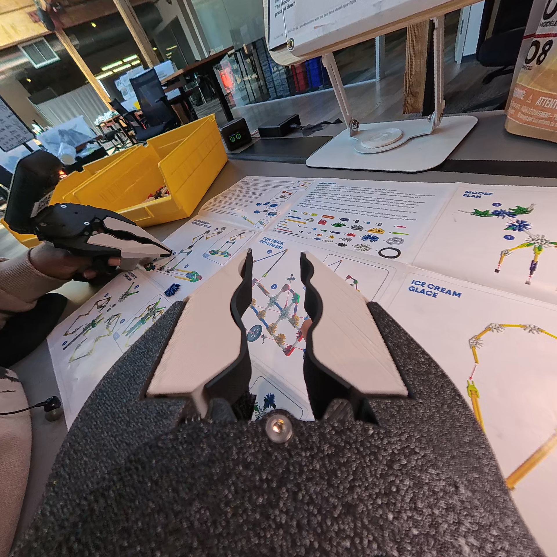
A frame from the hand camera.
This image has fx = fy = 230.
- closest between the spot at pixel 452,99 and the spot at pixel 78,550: the spot at pixel 78,550
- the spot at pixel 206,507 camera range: 0.04 meters
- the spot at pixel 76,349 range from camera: 0.29 meters
